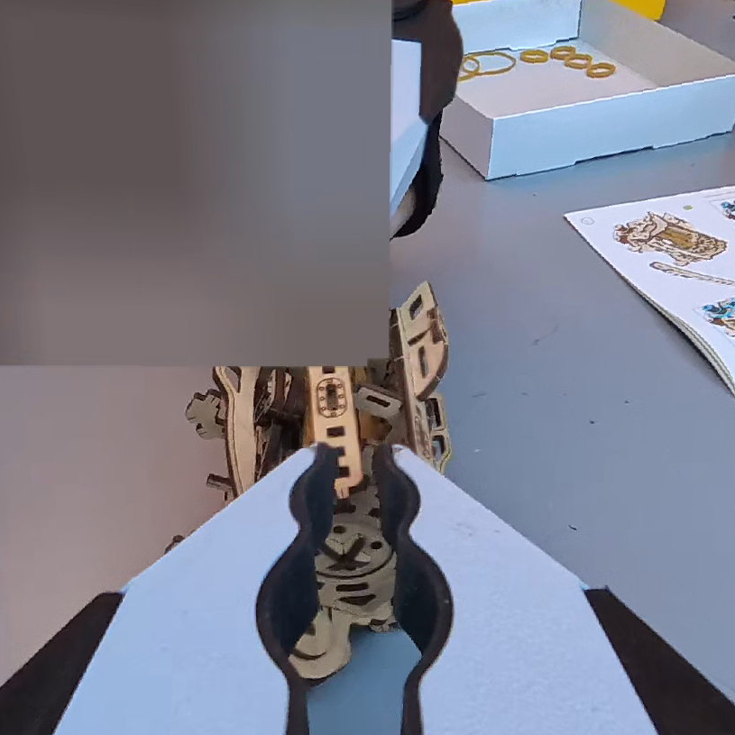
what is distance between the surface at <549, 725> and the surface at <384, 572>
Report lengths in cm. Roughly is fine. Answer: Approximately 11cm
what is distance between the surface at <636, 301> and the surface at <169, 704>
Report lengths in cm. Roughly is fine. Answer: Approximately 31cm
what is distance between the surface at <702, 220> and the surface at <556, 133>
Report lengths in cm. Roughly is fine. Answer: Approximately 9cm
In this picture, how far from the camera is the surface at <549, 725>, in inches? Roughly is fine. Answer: Approximately 3in
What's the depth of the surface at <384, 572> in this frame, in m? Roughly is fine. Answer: Approximately 0.17m
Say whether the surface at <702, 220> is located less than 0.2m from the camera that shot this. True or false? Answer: False
